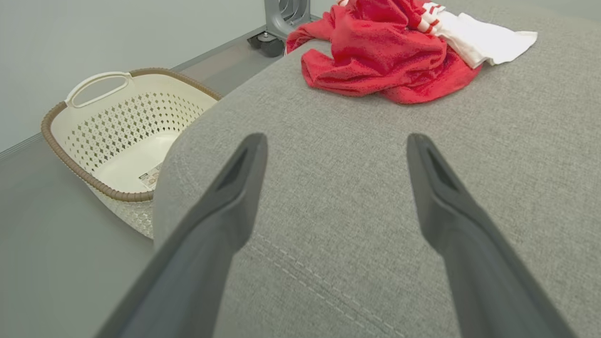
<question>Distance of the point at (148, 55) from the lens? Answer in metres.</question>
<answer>0.732 m</answer>
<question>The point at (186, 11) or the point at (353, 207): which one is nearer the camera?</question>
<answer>the point at (353, 207)</answer>
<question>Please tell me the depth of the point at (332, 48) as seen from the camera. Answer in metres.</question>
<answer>0.277 m</answer>
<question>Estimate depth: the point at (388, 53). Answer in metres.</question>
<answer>0.247 m</answer>
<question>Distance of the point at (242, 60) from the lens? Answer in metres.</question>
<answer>1.004 m</answer>
